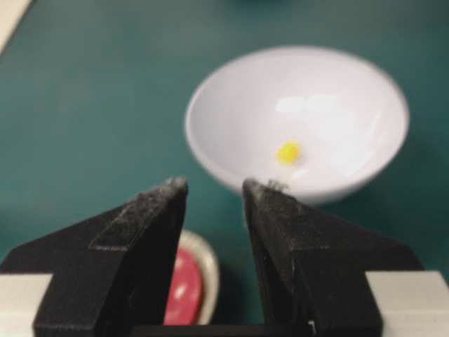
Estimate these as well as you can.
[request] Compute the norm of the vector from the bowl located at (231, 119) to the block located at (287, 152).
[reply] About 55 millimeters.
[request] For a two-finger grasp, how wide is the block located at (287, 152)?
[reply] Close to 18 millimeters.
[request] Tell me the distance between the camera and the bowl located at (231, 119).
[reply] Somewhere near 373 millimeters.
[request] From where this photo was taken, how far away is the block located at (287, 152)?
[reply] Roughly 352 millimeters.
